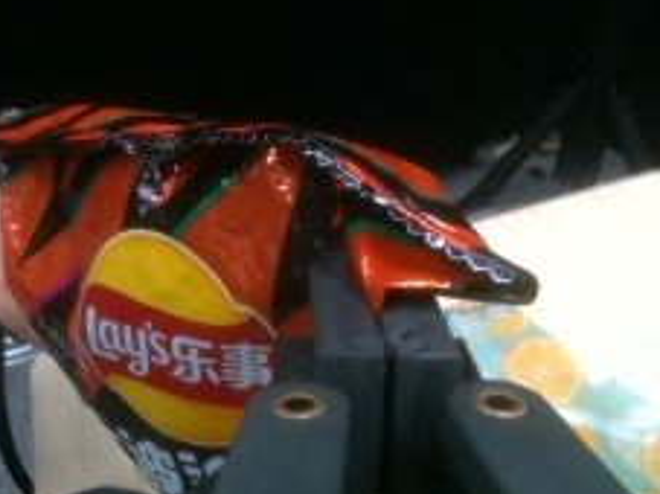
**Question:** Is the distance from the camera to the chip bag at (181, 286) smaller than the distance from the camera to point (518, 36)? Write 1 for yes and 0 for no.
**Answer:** 1

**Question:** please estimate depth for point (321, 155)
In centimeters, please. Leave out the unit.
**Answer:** 11.0

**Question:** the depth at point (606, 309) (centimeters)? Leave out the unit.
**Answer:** 47.2

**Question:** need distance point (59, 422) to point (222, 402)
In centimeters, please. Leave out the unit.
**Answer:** 32.8

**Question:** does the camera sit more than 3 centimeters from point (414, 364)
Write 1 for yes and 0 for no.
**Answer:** 1

